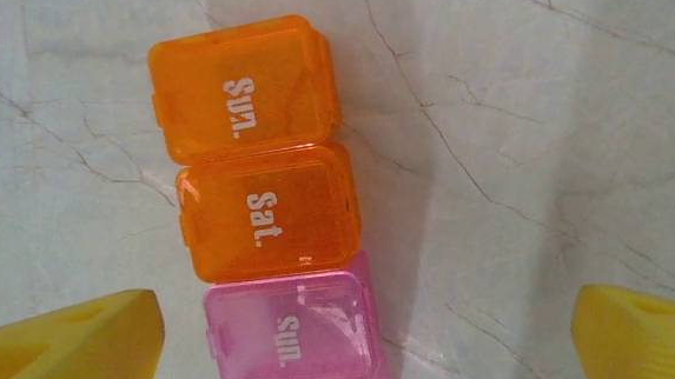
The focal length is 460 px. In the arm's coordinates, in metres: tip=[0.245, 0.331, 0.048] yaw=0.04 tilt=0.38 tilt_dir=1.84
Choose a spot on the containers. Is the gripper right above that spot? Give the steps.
Containers: pixel (262, 207)
Where the gripper would land: (370, 279)
Offset right in the picture ≈ -0.024 m
Offset up in the picture ≈ 0.019 m
Picture right, in the arm's axes = (cos(yaw), sin(yaw)) = (cos(0.04), sin(0.04)) = (0.999, 0.040)
Picture up, in the arm's axes = (-sin(yaw), cos(yaw)) = (-0.040, 0.999)
Move = offset right × picture right + offset up × picture up = -0.024 × (0.999, 0.040) + 0.019 × (-0.040, 0.999) = (-0.025, 0.018) m
Goal = tip + move = (0.245, 0.331) + (-0.025, 0.018) = (0.220, 0.349) m
Distance to move = √((-0.025)² + 0.018²) = 0.031 m
Lined up (within 0.02 m)? 0.031 ≥ 0.02, so no
